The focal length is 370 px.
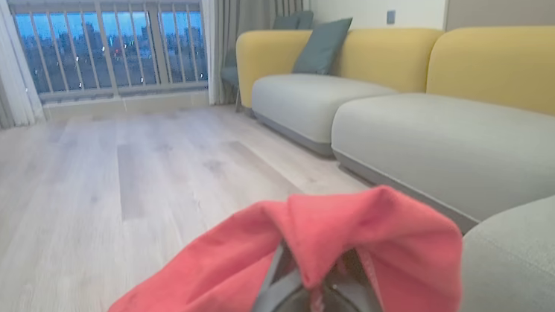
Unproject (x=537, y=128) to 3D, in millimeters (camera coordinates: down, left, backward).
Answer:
(-95, -846, -1089)

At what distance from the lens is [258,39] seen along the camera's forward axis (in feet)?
9.846

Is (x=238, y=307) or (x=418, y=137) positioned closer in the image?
(x=238, y=307)

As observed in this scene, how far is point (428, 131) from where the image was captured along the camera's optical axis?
127.4 cm

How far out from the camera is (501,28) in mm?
1639

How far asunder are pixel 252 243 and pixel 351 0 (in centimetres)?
345.3

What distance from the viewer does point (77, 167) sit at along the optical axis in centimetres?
216.6

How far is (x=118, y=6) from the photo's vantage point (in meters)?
3.794

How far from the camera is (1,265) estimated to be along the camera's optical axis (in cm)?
123.5

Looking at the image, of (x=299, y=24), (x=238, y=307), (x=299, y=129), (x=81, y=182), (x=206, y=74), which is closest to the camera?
(x=238, y=307)

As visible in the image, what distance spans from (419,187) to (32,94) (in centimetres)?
323.2

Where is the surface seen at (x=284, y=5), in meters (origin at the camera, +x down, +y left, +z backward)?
(-1.550, -0.083, -3.886)

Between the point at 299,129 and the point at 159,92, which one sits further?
the point at 159,92

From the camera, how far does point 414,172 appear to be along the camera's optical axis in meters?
1.336

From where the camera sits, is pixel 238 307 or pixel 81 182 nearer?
pixel 238 307

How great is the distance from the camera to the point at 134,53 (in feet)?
12.873

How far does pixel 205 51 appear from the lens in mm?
4201

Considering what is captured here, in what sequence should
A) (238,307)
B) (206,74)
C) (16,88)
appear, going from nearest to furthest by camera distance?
(238,307)
(16,88)
(206,74)

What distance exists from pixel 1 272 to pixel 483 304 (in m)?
1.369

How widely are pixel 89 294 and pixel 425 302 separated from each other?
3.836 feet

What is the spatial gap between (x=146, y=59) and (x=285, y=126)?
223.6 centimetres

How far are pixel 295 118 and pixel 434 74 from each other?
84.8 cm

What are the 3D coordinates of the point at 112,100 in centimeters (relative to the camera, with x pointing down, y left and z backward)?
(-50.0, 151.0, -359.4)
